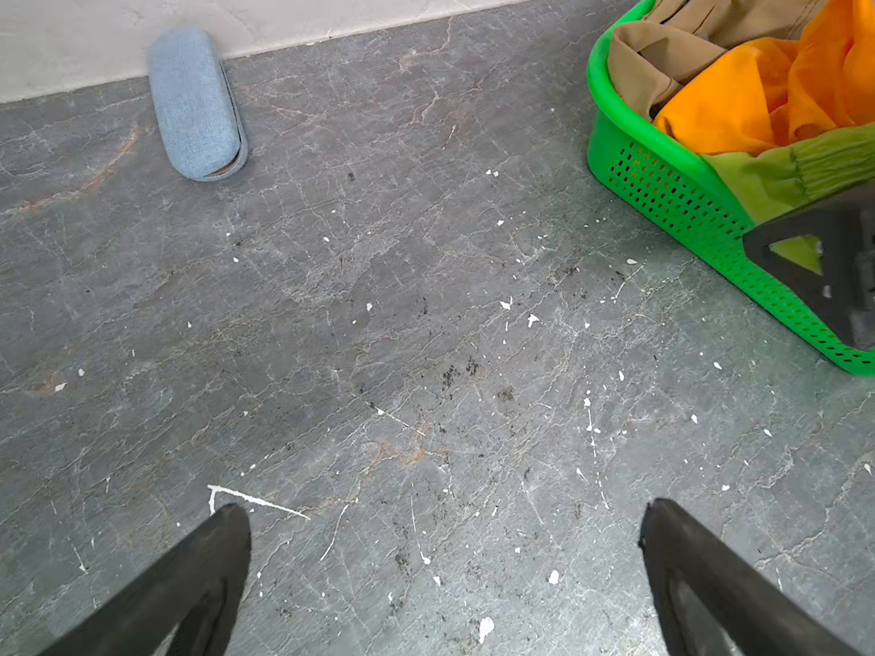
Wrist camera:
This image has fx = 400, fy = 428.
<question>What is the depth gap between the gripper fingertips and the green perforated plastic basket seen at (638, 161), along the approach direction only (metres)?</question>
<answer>Roughly 0.281 m</answer>
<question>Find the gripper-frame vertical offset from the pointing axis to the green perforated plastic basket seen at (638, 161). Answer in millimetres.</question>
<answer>Up by 36 mm</answer>
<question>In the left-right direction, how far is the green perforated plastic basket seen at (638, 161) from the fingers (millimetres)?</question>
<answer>Right by 160 mm</answer>
